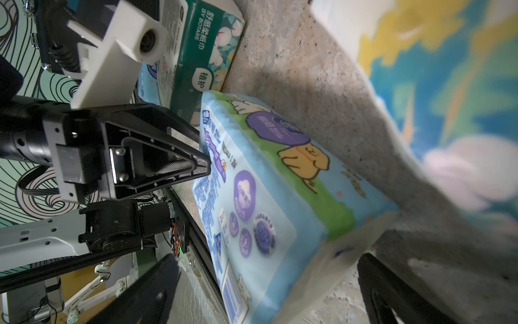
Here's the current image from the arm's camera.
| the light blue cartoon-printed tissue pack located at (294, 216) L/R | right |
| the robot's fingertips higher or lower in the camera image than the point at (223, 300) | higher |
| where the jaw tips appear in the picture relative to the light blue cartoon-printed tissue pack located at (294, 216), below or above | below |
